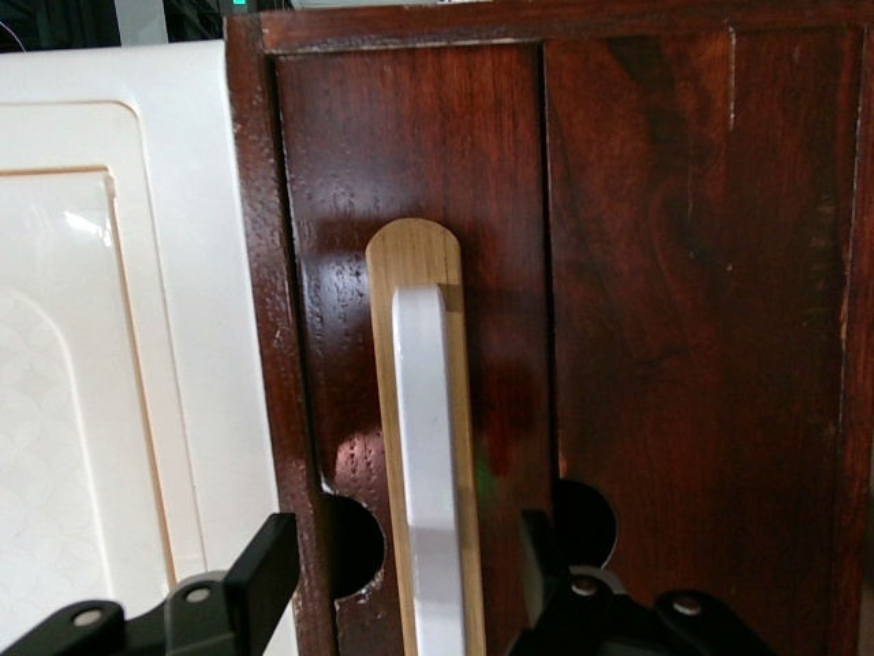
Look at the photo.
[INFO] Euclidean distance to the handle near (430,466) from fingertips: 1 inch
